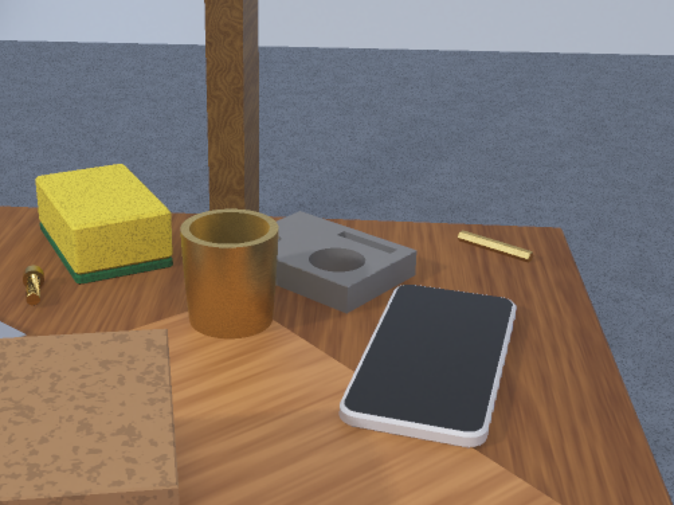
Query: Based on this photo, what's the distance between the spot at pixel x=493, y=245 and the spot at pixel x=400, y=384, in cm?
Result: 18.8 centimeters
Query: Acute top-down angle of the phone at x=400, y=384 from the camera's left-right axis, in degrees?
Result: 75 degrees
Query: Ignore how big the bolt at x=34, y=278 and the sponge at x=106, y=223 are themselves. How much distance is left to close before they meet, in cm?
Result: 1.6 centimeters
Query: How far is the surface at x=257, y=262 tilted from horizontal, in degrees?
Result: 88 degrees
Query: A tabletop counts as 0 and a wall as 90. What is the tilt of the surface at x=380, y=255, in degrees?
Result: 6 degrees
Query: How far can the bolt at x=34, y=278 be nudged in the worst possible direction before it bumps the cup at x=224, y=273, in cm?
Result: 8.5 centimeters
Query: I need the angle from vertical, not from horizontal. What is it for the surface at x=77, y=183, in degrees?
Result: 90 degrees
